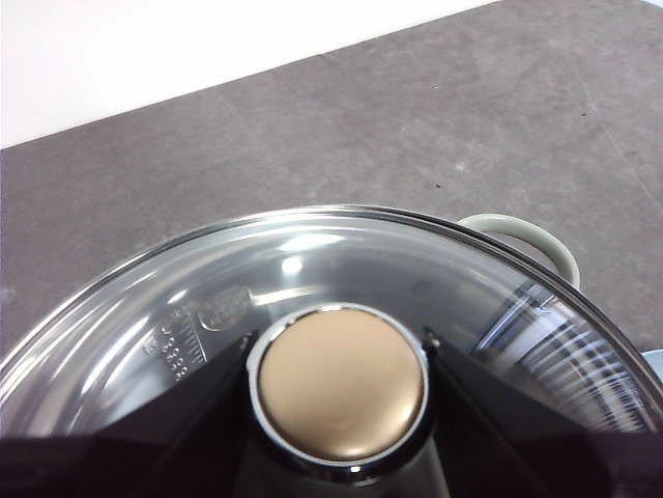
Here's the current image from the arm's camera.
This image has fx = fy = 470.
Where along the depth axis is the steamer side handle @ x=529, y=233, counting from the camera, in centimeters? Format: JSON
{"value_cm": 25.2}
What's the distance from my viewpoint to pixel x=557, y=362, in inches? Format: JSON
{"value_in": 6.2}
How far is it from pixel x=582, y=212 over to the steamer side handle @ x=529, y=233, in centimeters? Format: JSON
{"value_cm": 21.8}
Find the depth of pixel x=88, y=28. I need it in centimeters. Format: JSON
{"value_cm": 46.4}
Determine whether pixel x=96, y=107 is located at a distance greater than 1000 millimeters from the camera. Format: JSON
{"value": false}
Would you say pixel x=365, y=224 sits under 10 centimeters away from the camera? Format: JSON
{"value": false}
